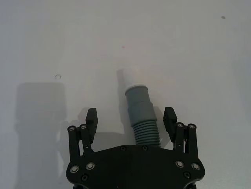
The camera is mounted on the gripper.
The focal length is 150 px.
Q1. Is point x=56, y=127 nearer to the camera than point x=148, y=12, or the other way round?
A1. The closer one is point x=56, y=127.

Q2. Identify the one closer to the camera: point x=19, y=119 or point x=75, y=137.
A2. I'd say point x=75, y=137.

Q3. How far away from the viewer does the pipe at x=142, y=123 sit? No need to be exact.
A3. Depth: 15 centimeters.

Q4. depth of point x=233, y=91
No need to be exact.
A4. I'd estimate 19 centimeters.

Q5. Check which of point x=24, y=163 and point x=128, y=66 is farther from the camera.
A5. Point x=128, y=66, I'd say.

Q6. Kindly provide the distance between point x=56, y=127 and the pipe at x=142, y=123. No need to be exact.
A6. About 9 centimeters.

